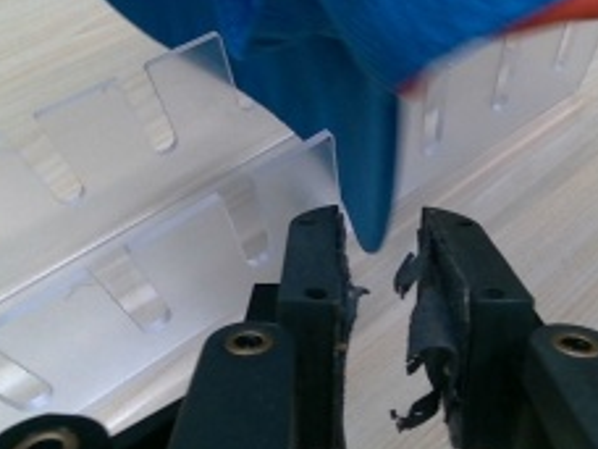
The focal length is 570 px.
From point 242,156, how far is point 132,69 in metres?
0.094

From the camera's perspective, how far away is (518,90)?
9.06 inches

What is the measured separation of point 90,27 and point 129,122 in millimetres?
154

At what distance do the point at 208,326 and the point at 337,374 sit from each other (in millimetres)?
123

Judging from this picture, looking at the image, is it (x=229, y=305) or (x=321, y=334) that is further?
(x=229, y=305)

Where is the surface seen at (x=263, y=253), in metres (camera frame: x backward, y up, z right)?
(-0.189, -0.010, -0.011)

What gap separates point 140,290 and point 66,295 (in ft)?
0.072

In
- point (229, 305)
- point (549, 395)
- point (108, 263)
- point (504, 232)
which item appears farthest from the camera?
point (504, 232)

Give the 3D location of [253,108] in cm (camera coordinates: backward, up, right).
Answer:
(-23.3, 4.7, -1.8)

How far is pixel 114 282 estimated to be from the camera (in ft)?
0.498

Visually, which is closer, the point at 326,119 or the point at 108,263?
the point at 108,263

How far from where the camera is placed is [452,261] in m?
0.088

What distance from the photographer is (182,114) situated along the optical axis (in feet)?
0.704

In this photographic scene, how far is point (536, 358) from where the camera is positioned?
0.069 metres

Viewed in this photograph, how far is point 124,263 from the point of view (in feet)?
0.494

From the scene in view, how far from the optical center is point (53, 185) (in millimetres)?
201

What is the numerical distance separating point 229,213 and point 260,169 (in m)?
0.016

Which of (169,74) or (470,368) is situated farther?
(169,74)

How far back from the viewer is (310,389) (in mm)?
80

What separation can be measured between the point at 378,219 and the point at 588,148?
0.133 m

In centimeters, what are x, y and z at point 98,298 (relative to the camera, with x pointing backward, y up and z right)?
(-15.2, -1.9, -5.2)

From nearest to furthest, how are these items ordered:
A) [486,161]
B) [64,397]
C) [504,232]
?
[64,397] < [504,232] < [486,161]

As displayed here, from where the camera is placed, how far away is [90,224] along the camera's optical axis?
22.1cm
